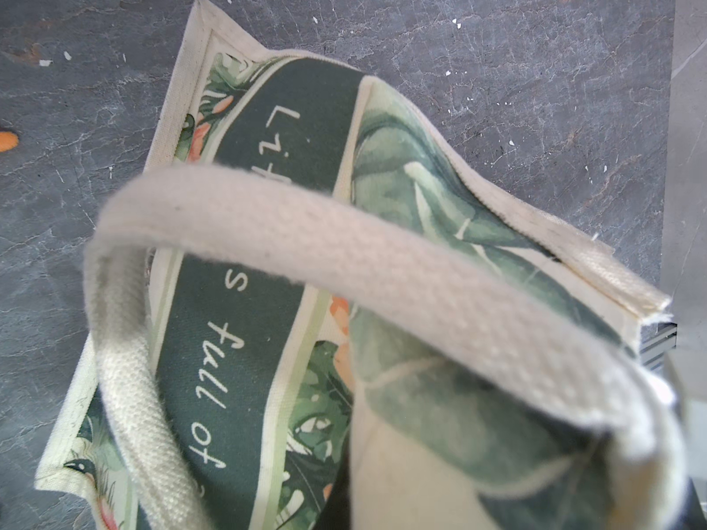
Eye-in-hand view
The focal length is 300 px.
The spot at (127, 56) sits 23.6 centimetres from the camera.
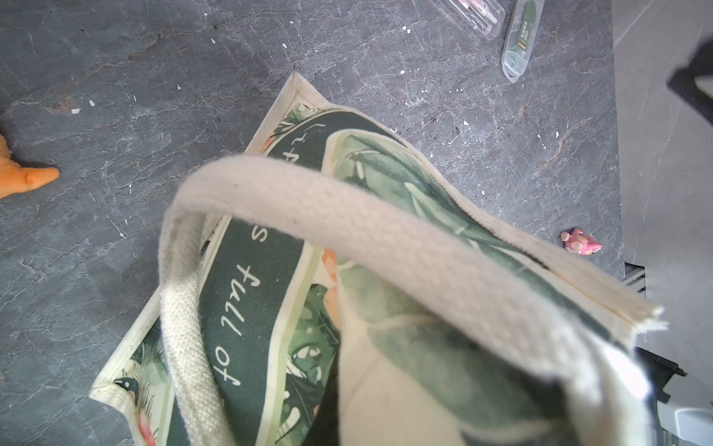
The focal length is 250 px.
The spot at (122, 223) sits 24.3 centimetres from the camera.
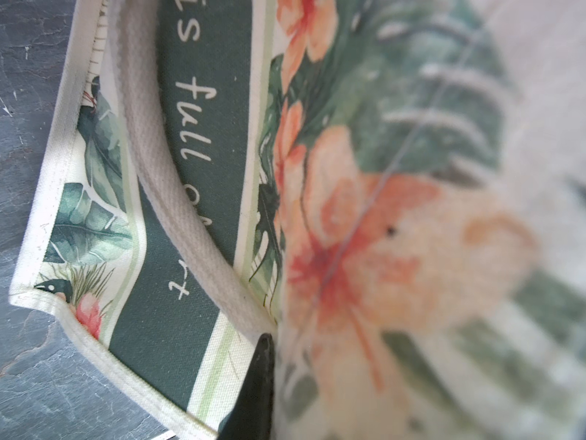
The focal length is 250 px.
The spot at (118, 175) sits 17.8 centimetres from the camera.
